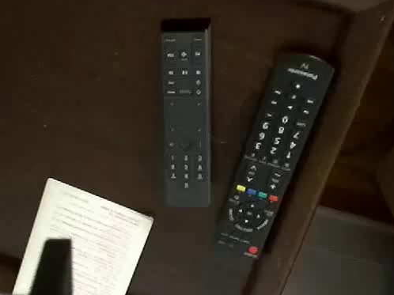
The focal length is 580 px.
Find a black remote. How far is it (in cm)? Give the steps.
Location: (188, 118)
Edges: (186, 20), (186, 207)
Size in pixels = 207 - 20 = 187 px
Actual size ~ 18.0 cm
Depth = focal length * actual size / size in pixels = 580 * 18.0 / 187 = 55.8 cm
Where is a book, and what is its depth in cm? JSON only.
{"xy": [109, 252], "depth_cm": 64.3}
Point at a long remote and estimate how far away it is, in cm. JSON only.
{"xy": [273, 155], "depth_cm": 53.6}
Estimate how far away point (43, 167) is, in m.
0.637
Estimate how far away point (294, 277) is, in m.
0.971
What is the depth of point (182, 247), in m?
0.637
